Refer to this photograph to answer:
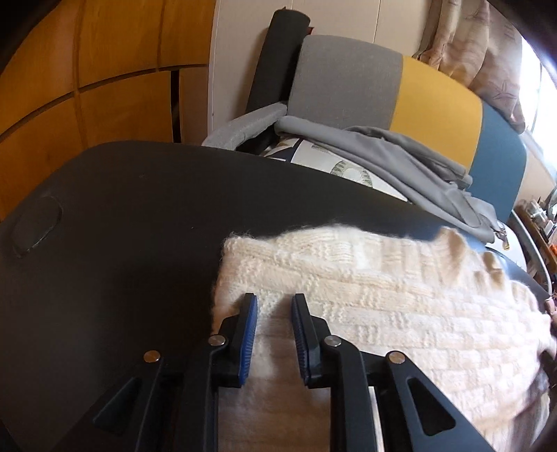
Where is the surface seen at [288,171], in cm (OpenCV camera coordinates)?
(1.9, -9.4, 27.4)

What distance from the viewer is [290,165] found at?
11.23 inches

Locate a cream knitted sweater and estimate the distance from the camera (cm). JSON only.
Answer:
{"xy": [383, 306], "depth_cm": 12.1}

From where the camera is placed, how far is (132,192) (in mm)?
218

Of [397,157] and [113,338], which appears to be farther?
[397,157]

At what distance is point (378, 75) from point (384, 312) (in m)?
0.804

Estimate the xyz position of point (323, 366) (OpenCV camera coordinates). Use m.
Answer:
(0.018, 0.046, 0.067)

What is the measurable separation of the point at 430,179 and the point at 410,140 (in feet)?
0.517

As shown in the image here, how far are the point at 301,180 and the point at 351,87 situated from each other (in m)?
0.615

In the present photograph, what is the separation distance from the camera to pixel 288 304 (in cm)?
12.0

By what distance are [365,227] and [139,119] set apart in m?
0.885

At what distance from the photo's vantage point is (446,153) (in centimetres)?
54.3

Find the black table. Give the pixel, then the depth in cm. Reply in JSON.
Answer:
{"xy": [122, 243], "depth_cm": 16.4}

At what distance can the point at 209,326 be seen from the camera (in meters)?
0.127

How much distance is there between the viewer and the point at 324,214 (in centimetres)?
21.9

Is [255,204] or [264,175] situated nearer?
[255,204]

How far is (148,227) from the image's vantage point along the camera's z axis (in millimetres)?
181

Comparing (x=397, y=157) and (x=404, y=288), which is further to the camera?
(x=397, y=157)

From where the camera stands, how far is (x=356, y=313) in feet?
0.387
